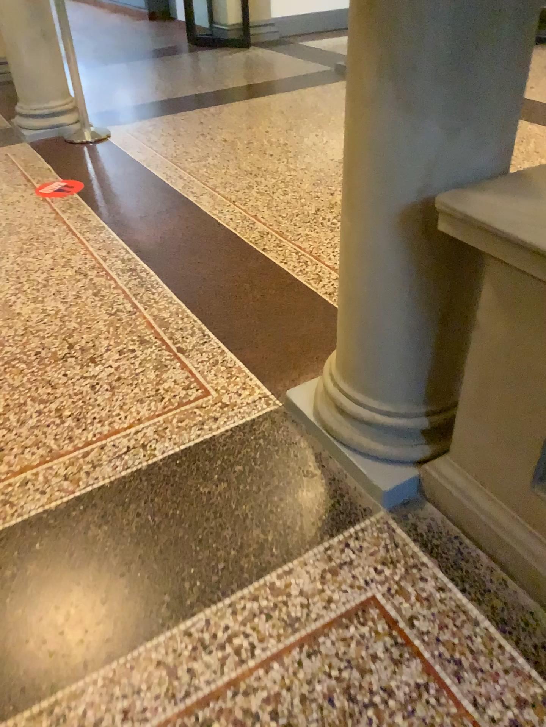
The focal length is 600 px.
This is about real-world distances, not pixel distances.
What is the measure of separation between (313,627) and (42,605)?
67 centimetres

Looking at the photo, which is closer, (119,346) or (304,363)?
(304,363)

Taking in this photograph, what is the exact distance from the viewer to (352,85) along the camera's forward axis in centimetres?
131

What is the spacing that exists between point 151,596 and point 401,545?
66 centimetres

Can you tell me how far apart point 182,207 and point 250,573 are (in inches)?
97.9

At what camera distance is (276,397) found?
2102mm

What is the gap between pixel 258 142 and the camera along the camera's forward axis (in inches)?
175

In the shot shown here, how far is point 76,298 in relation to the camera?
8.96 ft

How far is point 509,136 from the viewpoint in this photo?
4.35 feet

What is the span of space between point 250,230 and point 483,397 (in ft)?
6.72

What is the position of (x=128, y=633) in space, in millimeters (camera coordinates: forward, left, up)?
(1437, 343, -663)

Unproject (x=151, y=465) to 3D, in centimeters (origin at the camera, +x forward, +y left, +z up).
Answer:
(187, 38, -34)

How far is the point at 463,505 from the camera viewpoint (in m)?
1.58

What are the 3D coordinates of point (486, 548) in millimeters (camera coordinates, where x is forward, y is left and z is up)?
(1533, -546, -490)

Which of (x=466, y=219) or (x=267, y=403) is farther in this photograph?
(x=267, y=403)

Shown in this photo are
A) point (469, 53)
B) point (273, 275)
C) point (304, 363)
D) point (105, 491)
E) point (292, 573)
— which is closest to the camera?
point (469, 53)

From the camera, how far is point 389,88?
1243mm

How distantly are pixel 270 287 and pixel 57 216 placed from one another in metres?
1.55

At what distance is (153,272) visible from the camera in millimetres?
2893

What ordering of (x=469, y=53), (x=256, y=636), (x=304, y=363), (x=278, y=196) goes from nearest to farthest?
(x=469, y=53) → (x=256, y=636) → (x=304, y=363) → (x=278, y=196)

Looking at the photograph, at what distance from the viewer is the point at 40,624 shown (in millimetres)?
1465

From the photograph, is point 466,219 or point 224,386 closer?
point 466,219

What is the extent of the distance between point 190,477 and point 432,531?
0.72 meters
